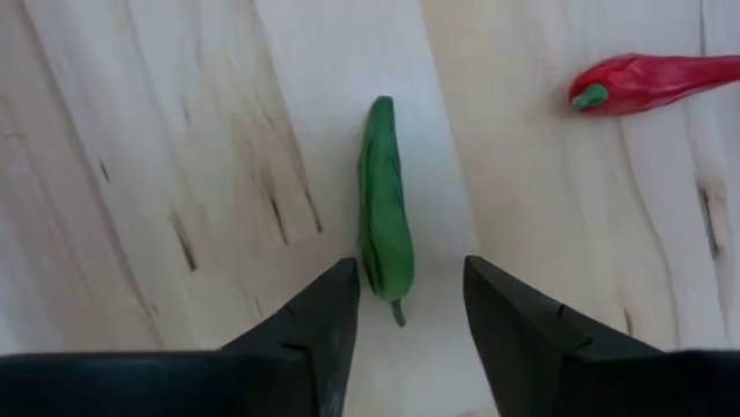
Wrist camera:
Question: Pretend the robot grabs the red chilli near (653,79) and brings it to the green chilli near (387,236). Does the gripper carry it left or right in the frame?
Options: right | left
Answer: left

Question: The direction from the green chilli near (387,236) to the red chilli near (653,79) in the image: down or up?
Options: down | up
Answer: up

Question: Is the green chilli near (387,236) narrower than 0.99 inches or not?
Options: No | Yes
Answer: Yes

